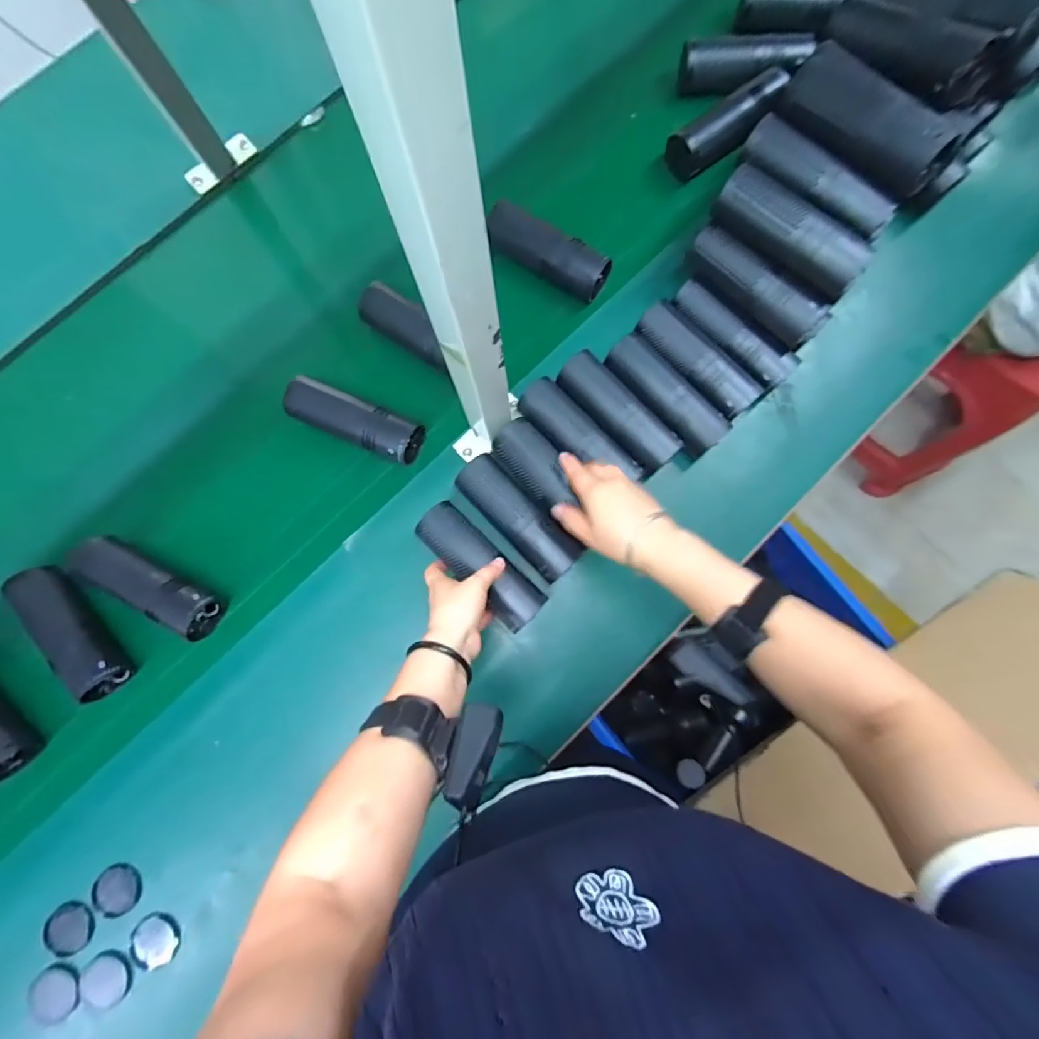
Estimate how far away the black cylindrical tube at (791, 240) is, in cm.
51.9
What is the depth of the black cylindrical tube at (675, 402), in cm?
59.2
